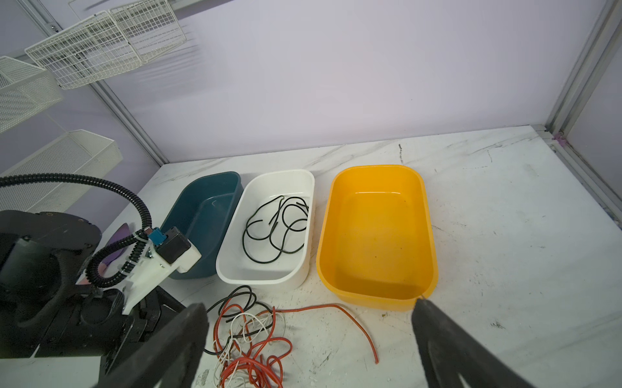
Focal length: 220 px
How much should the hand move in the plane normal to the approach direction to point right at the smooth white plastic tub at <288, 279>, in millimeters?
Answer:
25 mm left, 173 mm down
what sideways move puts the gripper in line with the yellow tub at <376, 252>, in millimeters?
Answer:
125 mm right
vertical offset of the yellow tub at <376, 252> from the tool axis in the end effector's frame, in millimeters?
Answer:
179 mm down
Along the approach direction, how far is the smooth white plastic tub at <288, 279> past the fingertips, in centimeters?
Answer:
Around 17 cm
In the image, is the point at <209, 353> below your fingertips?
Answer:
Yes
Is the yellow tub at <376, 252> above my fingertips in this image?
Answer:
Yes
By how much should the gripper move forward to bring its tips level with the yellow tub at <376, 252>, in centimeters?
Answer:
Around 23 cm
